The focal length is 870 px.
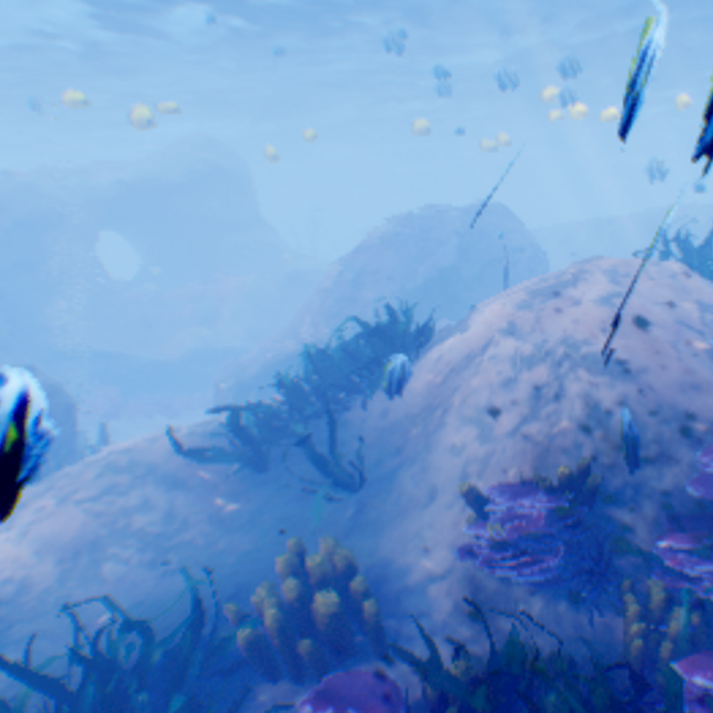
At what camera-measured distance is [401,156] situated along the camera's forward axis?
211ft

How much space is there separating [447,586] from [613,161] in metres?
71.5

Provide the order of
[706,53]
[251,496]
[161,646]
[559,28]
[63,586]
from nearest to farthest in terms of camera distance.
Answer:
[161,646] → [63,586] → [251,496] → [559,28] → [706,53]

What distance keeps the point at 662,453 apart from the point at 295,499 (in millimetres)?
4280

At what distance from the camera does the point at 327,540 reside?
7948 mm

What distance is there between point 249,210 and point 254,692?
32659mm

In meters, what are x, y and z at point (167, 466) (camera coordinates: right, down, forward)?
(-2.18, 1.30, 11.52)

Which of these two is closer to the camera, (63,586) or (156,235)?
(63,586)

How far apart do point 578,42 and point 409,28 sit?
23.8ft

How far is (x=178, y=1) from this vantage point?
2771 cm

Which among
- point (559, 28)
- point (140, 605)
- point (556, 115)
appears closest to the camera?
point (140, 605)

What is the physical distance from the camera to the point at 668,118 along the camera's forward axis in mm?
51553

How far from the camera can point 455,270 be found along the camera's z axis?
24.1 meters

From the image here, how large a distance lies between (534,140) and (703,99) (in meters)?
14.9

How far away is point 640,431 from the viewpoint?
26.7 feet

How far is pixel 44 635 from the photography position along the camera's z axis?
30.5 ft

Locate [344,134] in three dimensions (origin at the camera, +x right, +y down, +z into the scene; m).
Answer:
(-0.39, -13.79, 53.78)

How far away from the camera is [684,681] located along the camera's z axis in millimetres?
5956

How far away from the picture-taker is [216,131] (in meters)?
51.4

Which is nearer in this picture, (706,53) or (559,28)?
(559,28)

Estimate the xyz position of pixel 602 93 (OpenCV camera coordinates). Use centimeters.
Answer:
(1307, -1389, 4338)

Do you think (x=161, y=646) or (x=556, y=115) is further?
(x=556, y=115)

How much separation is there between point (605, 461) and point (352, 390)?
171 inches
